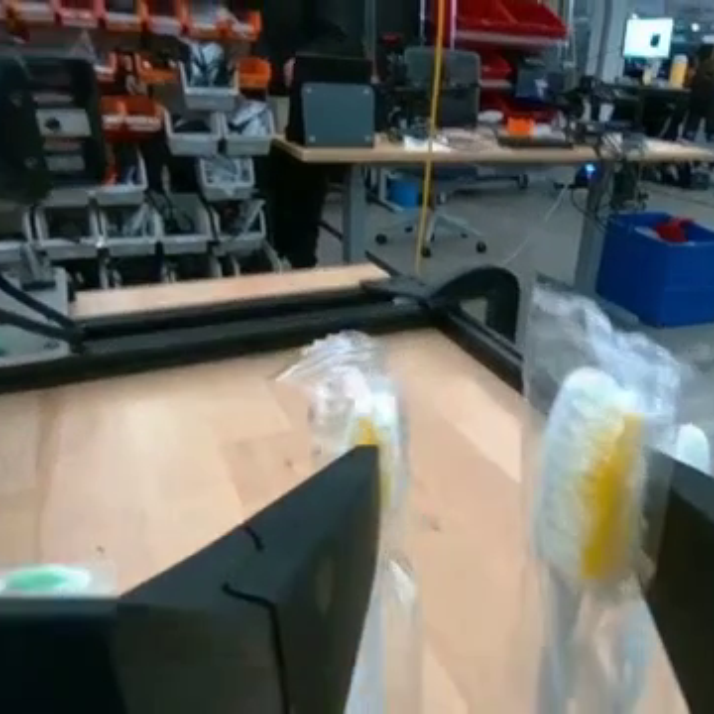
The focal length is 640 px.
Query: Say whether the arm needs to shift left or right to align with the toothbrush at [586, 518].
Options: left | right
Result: right
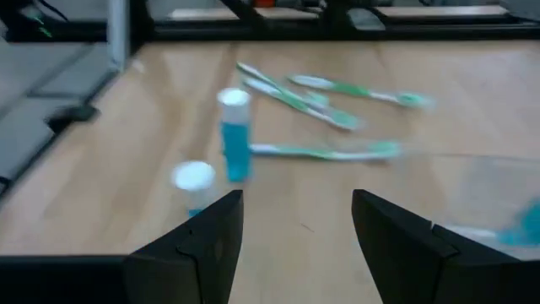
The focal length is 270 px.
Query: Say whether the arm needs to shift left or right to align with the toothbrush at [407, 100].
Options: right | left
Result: right
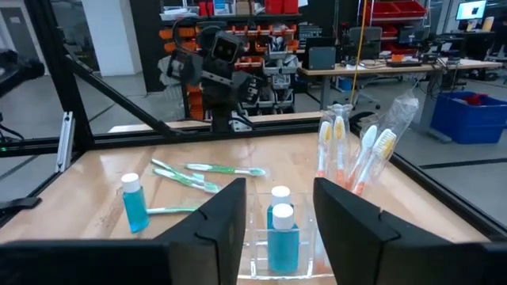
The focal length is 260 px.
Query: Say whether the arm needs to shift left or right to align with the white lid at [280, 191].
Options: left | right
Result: right
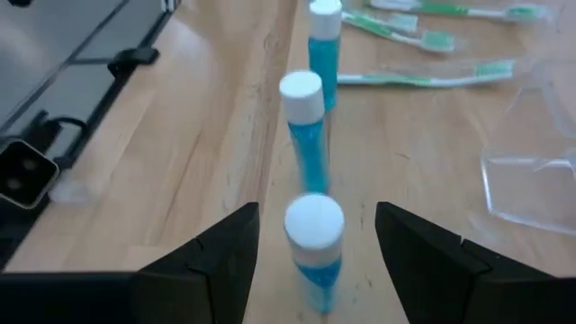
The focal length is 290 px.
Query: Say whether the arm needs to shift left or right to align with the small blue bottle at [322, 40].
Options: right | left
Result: right
